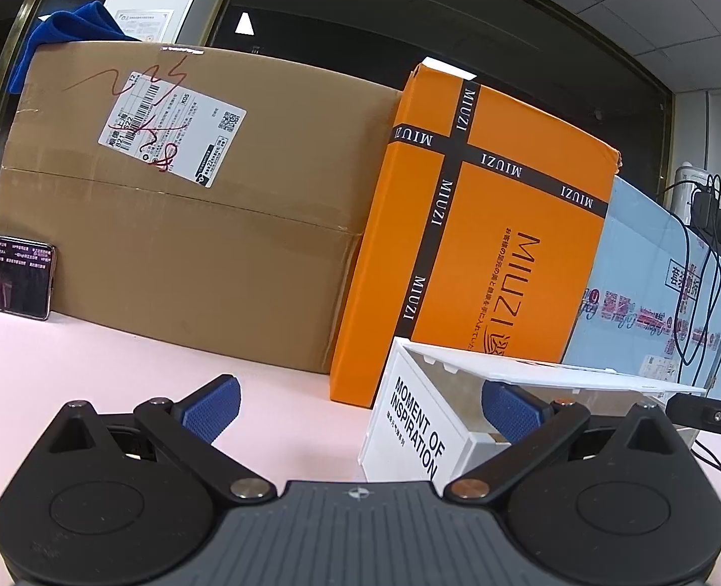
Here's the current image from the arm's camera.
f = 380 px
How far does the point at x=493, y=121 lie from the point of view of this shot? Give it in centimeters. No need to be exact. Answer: 26 centimeters, roughly.
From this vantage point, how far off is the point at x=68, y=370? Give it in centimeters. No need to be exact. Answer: That's 23 centimeters.
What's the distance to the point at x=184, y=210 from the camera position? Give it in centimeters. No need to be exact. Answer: Looks like 30 centimeters.
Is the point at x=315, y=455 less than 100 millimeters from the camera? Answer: No.
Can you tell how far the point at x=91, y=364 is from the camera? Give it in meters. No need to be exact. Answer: 0.25 meters or so.
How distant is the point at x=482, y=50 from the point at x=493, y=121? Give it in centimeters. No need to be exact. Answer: Looks like 322 centimeters.
